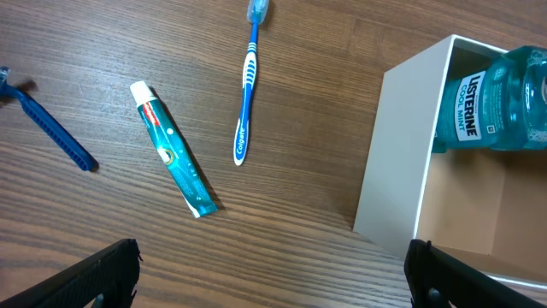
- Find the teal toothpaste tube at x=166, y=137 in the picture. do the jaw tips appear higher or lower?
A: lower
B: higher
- A: lower
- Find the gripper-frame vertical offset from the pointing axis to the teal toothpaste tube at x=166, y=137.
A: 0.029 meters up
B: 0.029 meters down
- B: 0.029 meters down
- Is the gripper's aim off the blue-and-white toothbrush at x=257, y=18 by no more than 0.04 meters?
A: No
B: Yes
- A: No
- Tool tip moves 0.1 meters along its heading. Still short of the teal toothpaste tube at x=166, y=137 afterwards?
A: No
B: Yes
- B: Yes
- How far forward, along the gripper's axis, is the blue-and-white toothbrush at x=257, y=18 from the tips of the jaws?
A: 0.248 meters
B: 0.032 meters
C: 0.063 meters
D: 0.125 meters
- A: 0.248 meters
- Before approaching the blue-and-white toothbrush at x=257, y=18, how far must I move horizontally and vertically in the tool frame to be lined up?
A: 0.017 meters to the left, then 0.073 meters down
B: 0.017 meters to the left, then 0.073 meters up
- B: 0.017 meters to the left, then 0.073 meters up
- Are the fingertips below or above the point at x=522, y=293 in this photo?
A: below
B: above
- B: above
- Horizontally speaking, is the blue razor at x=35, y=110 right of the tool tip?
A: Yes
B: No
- B: No
